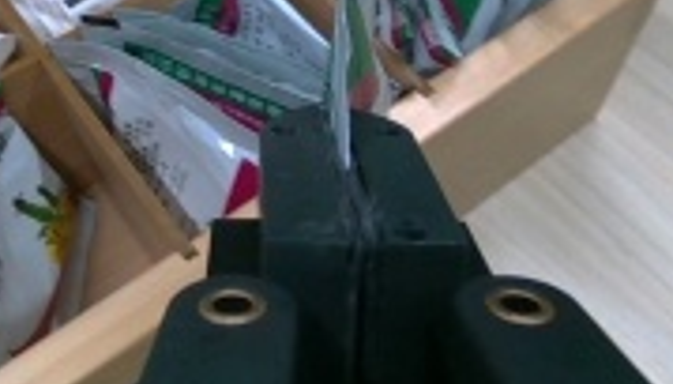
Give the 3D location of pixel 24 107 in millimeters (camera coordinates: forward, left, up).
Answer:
(212, 84, 23)

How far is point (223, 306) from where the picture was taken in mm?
75

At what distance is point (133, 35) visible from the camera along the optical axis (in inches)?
7.85

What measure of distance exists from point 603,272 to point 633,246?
0.014 meters

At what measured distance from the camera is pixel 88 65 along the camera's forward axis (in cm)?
21.0

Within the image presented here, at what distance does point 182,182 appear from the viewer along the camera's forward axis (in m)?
0.214

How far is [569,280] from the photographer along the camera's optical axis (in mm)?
259

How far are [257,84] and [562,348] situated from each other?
13.9 cm

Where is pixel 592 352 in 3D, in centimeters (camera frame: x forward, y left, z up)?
(6.9, -2.0, -1.3)

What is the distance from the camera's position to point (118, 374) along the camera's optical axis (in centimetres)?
17.5

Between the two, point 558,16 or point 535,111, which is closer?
point 558,16

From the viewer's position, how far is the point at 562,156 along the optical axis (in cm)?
28.0

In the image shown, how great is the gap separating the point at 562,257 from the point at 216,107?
0.121 meters

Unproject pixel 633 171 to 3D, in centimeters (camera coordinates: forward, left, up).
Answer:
(27.8, -9.7, 0.7)

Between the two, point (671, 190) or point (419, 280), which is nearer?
point (419, 280)

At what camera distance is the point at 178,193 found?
0.216 metres

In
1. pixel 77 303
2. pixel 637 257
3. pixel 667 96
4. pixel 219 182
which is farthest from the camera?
pixel 667 96

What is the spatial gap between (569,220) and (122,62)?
0.150m

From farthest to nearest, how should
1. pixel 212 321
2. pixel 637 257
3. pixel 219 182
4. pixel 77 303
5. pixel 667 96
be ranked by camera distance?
pixel 667 96
pixel 637 257
pixel 77 303
pixel 219 182
pixel 212 321

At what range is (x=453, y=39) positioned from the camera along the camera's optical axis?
7.94 inches

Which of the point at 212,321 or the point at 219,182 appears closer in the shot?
the point at 212,321

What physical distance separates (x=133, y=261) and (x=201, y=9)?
0.081 m
